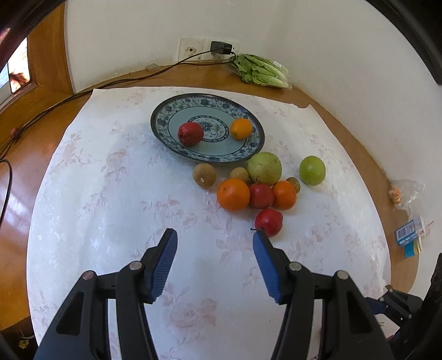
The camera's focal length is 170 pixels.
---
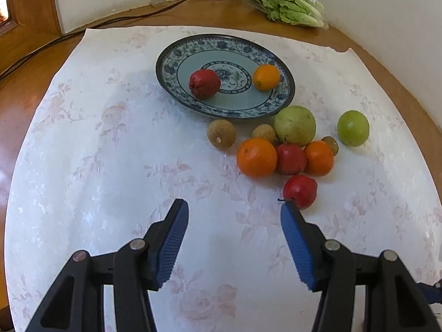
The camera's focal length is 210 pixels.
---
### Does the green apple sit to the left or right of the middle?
right

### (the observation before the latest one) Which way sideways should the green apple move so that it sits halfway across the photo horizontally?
left

